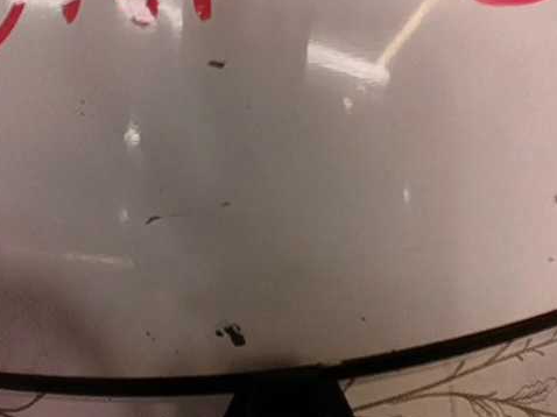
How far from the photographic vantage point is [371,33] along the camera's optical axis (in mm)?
80

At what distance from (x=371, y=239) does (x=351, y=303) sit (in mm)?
16

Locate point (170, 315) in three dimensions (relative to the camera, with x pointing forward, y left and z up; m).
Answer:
(0.087, 0.025, -0.024)

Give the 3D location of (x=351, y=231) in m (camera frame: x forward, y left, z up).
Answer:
(0.085, -0.016, -0.005)

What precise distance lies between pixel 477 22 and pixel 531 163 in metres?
0.04

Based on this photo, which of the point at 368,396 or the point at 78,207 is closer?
the point at 78,207

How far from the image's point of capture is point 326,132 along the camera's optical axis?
81mm

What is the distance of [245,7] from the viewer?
7.8cm

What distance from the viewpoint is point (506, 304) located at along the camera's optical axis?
3.68 inches

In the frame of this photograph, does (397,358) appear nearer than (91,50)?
No

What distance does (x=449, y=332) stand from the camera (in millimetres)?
93

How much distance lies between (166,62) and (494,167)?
0.08m

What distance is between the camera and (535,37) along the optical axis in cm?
8.2

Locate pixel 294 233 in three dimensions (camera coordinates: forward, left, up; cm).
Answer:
(8.4, -0.3, -0.5)

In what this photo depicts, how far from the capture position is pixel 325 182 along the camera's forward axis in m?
0.08

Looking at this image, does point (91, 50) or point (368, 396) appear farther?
point (368, 396)

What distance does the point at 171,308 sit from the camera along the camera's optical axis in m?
0.09

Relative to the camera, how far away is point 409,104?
0.08 m

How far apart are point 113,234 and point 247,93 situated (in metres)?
0.04

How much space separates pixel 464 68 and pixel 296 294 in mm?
65

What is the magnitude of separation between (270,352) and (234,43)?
70mm
